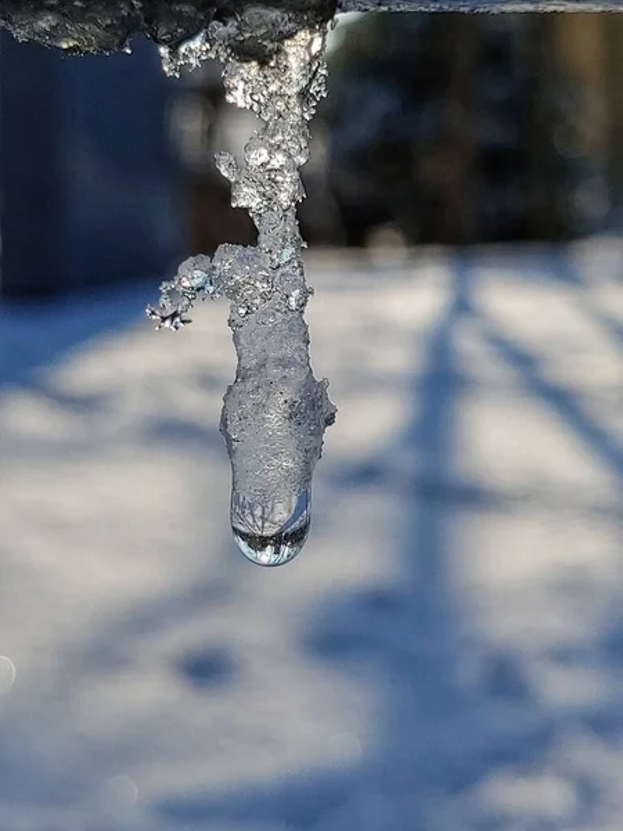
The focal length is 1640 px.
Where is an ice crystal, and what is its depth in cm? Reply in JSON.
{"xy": [263, 298], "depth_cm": 10.0}
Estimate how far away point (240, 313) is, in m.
0.101
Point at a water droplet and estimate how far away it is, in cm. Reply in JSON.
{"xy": [270, 528], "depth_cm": 10.7}
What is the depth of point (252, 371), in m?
0.103
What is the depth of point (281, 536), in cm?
10.8
